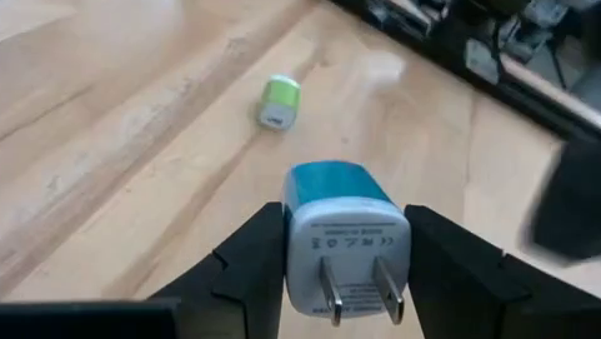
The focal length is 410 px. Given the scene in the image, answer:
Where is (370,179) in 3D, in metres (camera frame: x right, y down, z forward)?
(0.019, 0.003, 0.110)

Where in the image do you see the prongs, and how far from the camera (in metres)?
[386, 287], 0.092 metres

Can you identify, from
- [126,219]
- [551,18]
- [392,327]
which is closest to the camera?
[126,219]

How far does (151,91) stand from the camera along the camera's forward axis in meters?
0.304

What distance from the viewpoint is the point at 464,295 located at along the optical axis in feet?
0.231

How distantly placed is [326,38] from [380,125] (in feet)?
0.457

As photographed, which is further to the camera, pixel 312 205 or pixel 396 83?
pixel 396 83

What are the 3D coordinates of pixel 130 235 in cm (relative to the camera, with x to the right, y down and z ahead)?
(-9.5, 3.7, 22.9)

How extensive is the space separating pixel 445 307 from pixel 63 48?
32.2cm

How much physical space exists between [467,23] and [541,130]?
0.176 m

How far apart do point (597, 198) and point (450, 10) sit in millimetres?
465

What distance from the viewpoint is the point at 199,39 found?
0.369m

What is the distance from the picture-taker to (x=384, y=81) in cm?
45.3

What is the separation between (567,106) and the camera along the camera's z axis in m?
0.586

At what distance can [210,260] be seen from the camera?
7.3 cm

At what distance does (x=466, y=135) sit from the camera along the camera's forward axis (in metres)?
0.449

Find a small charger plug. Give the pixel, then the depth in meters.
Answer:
(341, 234), 0.092 meters

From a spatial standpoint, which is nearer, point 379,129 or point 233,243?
point 233,243

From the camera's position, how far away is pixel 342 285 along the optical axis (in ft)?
0.319
